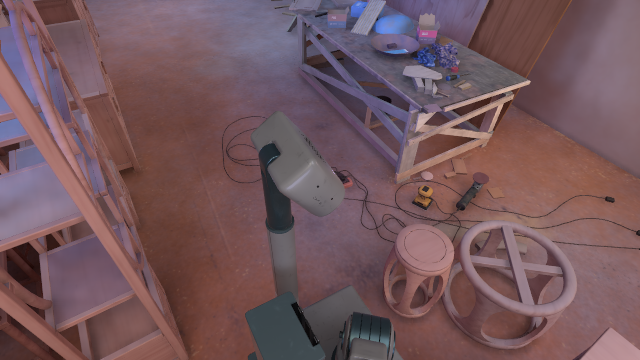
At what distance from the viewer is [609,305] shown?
191.1 centimetres

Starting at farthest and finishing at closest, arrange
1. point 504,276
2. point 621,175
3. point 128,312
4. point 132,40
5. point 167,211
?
point 132,40, point 621,175, point 167,211, point 504,276, point 128,312

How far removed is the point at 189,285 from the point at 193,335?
285mm

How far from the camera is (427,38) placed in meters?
2.75

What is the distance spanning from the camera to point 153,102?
327.4 cm

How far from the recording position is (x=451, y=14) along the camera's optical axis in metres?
3.05

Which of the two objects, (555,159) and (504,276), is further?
(555,159)

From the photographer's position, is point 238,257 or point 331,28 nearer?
point 238,257

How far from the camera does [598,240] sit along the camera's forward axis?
2219 millimetres

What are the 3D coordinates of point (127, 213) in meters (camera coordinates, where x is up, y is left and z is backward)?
(-0.176, 1.010, -1.893)

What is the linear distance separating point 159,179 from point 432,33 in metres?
2.28

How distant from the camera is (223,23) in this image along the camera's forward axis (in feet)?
15.22

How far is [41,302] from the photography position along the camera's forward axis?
3.835 feet

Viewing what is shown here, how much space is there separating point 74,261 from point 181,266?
0.72 meters

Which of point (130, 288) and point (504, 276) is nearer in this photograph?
point (130, 288)

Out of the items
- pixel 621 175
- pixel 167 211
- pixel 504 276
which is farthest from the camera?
pixel 621 175

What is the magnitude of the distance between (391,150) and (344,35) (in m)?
1.01

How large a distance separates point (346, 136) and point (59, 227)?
2230mm

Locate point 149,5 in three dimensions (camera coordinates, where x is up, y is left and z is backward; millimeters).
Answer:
(2456, 2399, -5079)

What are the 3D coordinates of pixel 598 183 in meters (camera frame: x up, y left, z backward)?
(-0.025, -1.995, -2.585)

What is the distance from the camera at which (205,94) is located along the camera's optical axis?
338.5 centimetres

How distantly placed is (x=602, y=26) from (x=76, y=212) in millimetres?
3258

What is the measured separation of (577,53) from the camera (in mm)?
2708
